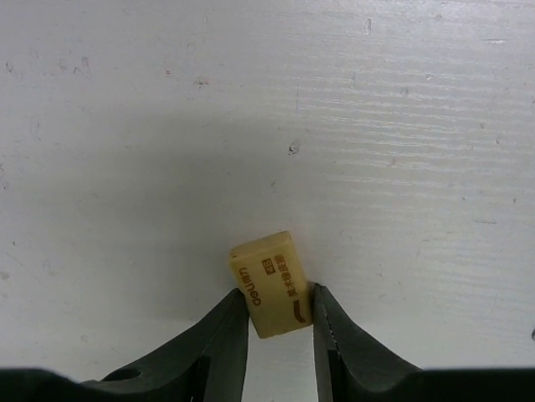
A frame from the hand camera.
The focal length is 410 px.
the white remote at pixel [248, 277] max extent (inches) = Not found.
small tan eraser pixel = [269, 283]
